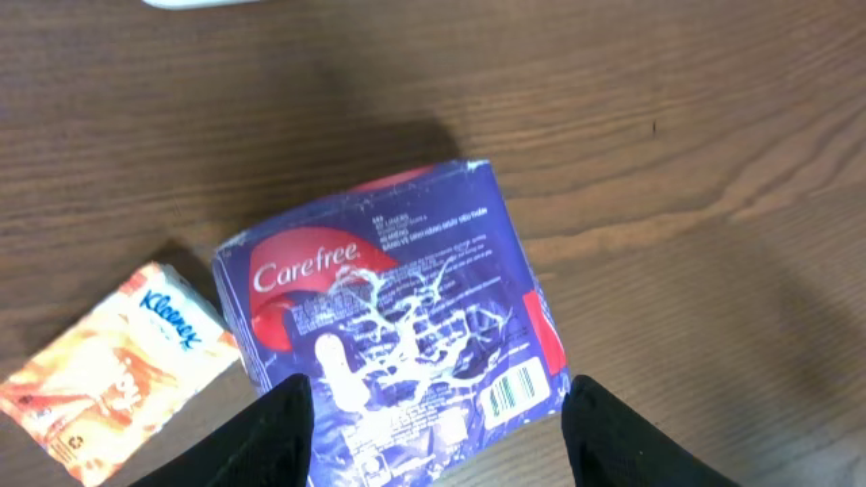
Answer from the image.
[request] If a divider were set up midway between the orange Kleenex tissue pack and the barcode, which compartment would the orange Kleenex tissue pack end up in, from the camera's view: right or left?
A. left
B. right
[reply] A
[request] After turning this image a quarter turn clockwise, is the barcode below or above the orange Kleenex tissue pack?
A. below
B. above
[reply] A
